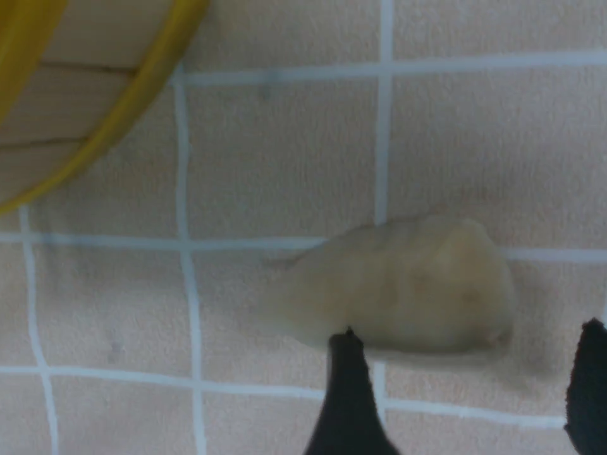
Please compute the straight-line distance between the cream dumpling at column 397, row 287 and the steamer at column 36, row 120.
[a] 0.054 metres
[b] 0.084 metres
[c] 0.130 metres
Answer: [b] 0.084 metres
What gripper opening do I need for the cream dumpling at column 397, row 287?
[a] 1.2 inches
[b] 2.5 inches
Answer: [a] 1.2 inches
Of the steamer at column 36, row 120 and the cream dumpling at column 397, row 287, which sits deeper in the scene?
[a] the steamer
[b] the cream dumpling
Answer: [b] the cream dumpling
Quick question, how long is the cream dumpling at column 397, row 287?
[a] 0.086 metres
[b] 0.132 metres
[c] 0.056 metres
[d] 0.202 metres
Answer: [c] 0.056 metres
